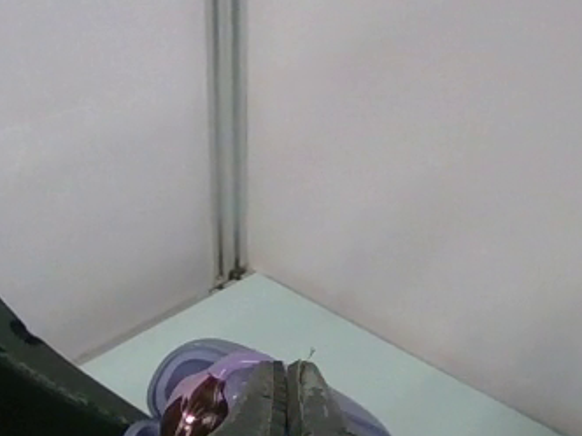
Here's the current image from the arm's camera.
Report the depth value at the point at (176, 228). Answer in a sentence.
The depth of the point at (176, 228) is 0.882 m.
How far from the camera would you say the point at (419, 328) is? Answer in a sentence.
The distance between the lens and the point at (419, 328) is 0.777 m.
Distance of the point at (567, 391) from the lens? Answer in a sentence.
The point at (567, 391) has a depth from the camera of 0.679 m.
Please tell me the depth of the point at (519, 267) as seen from the camera. Answer in a sentence.
The camera depth at the point at (519, 267) is 0.676 m.
Tell me if the point at (2, 226) is nearer to the camera than 1 m. Reply YES or NO.
YES
